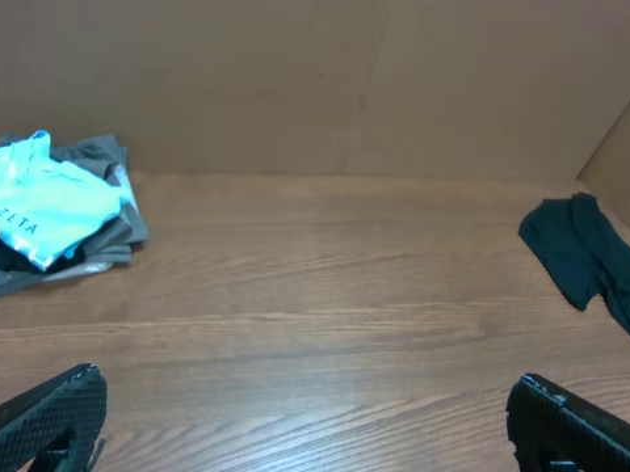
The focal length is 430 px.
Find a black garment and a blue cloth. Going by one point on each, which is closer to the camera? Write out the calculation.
Black garment: pixel (595, 266), depth ~ 87.8 cm
Blue cloth: pixel (33, 197), depth ~ 60.7 cm
Comparison: 60.7 < 87.8
Closer: blue cloth
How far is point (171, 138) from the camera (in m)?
0.83
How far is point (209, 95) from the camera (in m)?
0.78
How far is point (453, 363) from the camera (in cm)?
66.1
